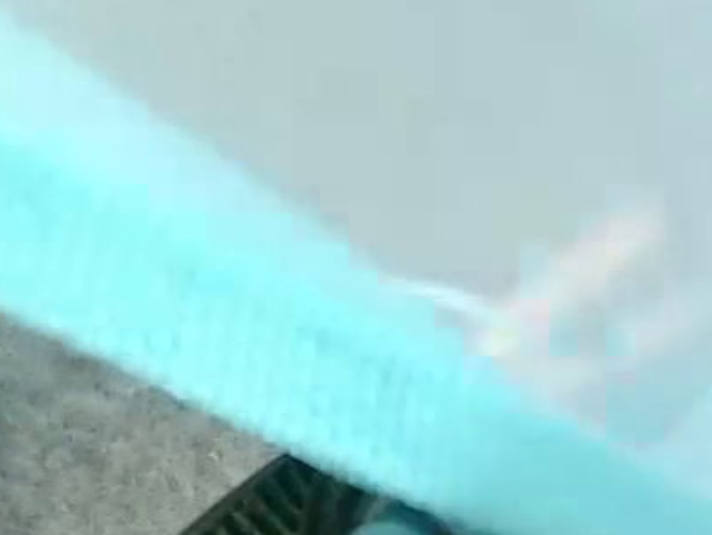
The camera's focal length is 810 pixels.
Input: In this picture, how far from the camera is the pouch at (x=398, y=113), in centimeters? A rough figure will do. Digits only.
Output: 18
